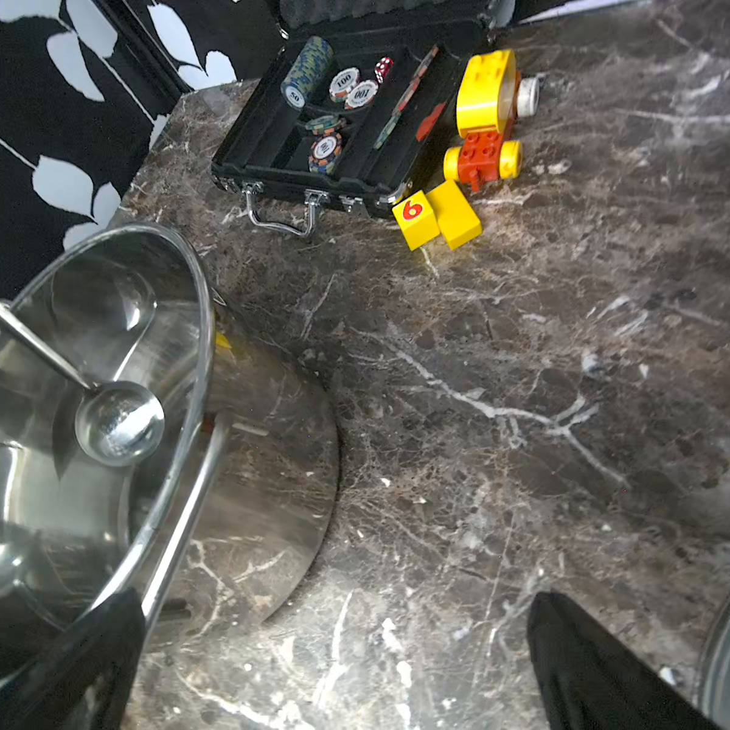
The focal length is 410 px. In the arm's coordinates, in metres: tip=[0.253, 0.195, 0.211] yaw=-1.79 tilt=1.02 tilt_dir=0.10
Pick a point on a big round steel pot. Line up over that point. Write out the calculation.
Big round steel pot: pixel (33, 530)
Spot straight below the gripper: (479, 607)
Error right in the image ≈ -0.297 m
Error up in the image ≈ 0.046 m
Image right, in the arm's axes = (cos(yaw), sin(yaw)) = (cos(-1.79), sin(-1.79)) = (-0.217, -0.976)
Image up, in the arm's axes = (-sin(yaw), cos(yaw)) = (0.976, -0.217)
Move = error right × image right + error up × image up = -0.297 × (-0.217, -0.976) + 0.046 × (0.976, -0.217) = (0.109, 0.280) m
Target = tip + move = (0.253, 0.195) + (0.109, 0.280) = (0.362, 0.475) m
Distance to move = √(0.109² + 0.280²) = 0.300 m
Already lined up (within 0.02 m)? 0.300 ≥ 0.02, so no
